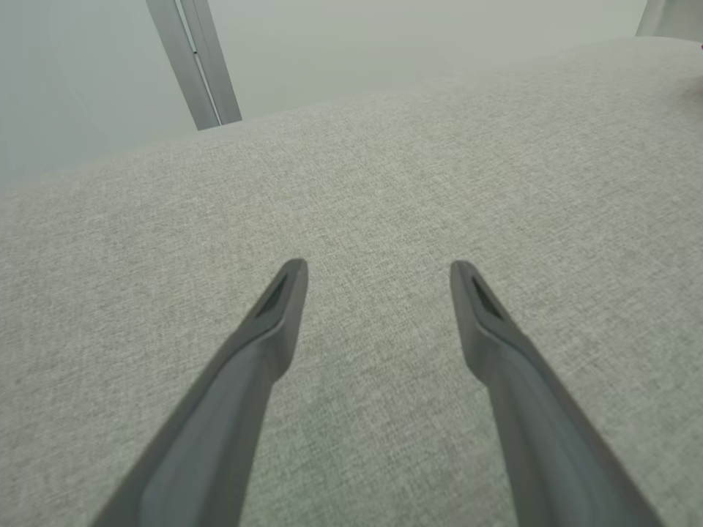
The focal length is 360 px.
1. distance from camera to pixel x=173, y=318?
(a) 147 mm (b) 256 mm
(a)
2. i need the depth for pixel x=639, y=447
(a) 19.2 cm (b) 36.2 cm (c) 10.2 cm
(c)
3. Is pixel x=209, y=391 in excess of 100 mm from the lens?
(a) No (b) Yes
(a)
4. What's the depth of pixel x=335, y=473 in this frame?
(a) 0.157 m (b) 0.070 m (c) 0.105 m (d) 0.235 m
(c)
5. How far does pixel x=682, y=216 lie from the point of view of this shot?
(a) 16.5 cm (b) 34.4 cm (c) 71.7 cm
(a)
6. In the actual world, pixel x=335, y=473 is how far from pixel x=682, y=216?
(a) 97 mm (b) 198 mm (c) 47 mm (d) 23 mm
(b)
